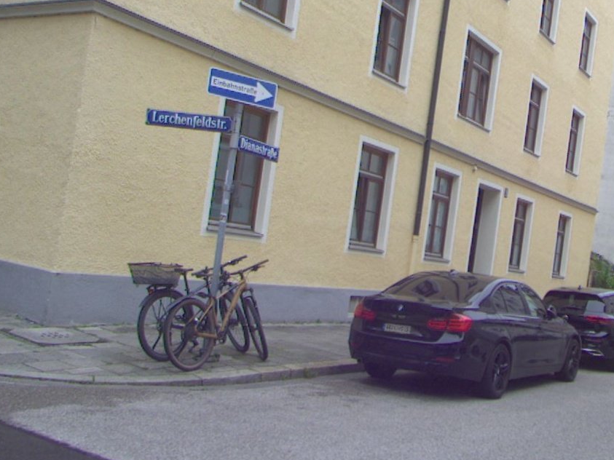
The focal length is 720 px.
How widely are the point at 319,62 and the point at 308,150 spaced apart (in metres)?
1.47

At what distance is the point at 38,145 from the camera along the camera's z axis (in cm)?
992

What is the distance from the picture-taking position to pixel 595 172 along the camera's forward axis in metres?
24.6

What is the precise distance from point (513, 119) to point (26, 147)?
1283 cm

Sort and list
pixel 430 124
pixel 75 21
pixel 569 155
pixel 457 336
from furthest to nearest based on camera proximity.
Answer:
pixel 569 155 > pixel 430 124 > pixel 75 21 > pixel 457 336

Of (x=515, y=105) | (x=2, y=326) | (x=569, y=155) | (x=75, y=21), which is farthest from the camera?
(x=569, y=155)

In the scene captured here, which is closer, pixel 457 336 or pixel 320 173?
pixel 457 336

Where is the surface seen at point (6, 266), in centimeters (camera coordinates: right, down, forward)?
(-377, 45, 998)

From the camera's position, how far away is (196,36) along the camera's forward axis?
10.7 meters

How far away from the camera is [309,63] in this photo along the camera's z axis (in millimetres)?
12501

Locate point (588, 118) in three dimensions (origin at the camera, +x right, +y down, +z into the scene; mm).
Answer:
(9607, -3701, 23426)

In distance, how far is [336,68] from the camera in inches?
514

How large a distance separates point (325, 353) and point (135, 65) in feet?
14.6

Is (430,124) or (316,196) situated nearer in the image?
(316,196)

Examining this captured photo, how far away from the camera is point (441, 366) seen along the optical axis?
7745mm

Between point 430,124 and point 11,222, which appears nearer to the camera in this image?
point 11,222

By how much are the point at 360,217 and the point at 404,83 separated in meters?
2.87

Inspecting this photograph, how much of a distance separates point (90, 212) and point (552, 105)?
15.4 metres

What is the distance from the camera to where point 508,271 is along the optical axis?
769 inches

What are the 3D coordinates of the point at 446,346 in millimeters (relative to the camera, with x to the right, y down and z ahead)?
(1546, 1241, 7755)

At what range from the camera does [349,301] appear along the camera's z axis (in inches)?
548

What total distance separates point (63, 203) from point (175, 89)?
85.4 inches

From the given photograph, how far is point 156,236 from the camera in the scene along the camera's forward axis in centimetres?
1049
